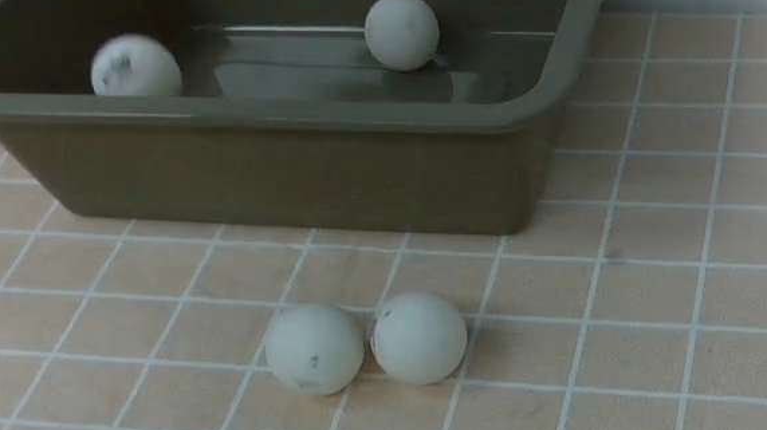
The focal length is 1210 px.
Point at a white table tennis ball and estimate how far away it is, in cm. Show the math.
Location: (400, 16)
Edges: (365, 32), (439, 32)
Size in the image = 439 - 365 = 74 px
Physical size ≈ 3.9 cm
Depth = focal length * physical size / size in the image = 1210 * 3.9 / 74 = 63.8 cm
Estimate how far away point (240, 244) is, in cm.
59.6
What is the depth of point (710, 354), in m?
0.510
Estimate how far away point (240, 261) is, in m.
0.589
